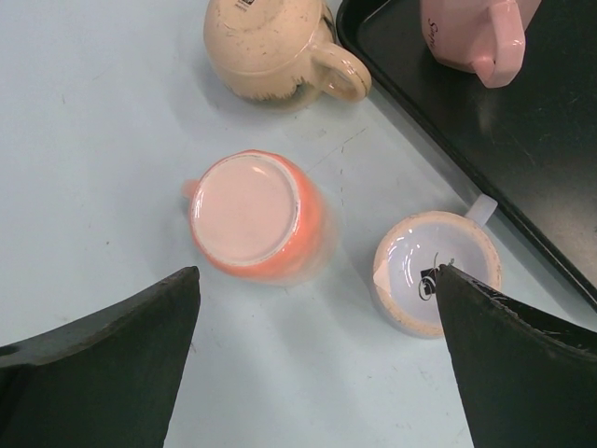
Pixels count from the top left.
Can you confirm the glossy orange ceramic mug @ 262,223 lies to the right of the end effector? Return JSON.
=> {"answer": false}
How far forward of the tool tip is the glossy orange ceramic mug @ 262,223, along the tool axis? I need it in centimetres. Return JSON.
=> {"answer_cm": 8}
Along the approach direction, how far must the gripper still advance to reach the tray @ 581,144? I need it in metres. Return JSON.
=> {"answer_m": 0.15}
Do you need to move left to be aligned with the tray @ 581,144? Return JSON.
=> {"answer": false}
